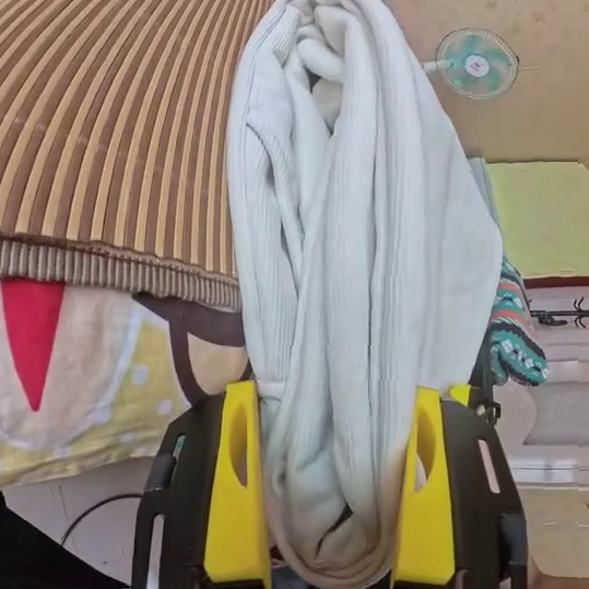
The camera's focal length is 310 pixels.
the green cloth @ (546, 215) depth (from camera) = 1.70m
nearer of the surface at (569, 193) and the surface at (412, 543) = the surface at (412, 543)
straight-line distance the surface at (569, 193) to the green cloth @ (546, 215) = 0.28m
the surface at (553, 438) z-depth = 1.62m
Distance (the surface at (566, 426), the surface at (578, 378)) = 0.39m
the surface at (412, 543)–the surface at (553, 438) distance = 2.68m
